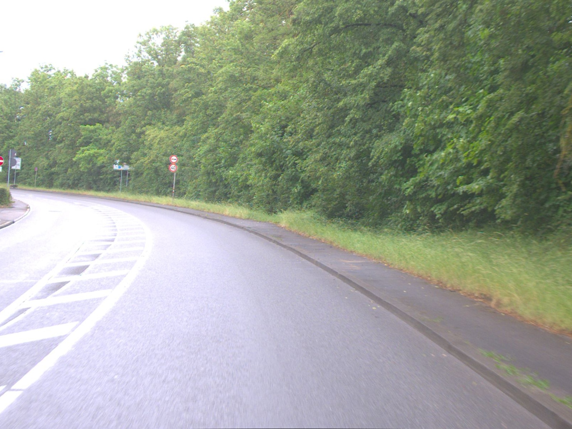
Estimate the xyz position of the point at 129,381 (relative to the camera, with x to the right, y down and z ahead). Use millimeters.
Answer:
(-1265, 1343, 9922)

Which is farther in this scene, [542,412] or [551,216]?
[551,216]

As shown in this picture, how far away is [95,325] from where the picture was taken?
45.5 feet

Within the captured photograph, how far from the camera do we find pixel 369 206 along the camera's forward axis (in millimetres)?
43877

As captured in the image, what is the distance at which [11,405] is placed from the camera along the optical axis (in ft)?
28.7

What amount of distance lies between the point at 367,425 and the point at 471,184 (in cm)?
2264

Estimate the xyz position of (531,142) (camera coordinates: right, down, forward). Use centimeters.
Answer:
(506, -147, 2526)

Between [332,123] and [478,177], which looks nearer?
[478,177]

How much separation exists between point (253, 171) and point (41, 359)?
191 ft

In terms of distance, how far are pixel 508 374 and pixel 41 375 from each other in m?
3.83

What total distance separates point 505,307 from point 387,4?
2314 cm

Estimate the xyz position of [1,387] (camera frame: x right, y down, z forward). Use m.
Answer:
(-2.19, 1.32, 9.45)

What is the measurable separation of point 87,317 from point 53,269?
8.51m

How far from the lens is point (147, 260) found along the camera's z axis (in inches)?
1033

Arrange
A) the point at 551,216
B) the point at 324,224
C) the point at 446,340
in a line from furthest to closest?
the point at 324,224, the point at 551,216, the point at 446,340

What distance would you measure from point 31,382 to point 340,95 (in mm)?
30737

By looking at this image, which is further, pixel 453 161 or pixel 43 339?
pixel 453 161

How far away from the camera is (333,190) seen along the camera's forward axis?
4468 centimetres

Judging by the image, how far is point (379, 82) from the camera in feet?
120

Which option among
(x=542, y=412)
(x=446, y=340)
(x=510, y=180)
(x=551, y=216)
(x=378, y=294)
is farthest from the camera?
(x=510, y=180)

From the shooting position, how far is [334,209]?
144ft

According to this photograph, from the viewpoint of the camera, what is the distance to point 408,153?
34.4 m

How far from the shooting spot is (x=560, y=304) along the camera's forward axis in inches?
549
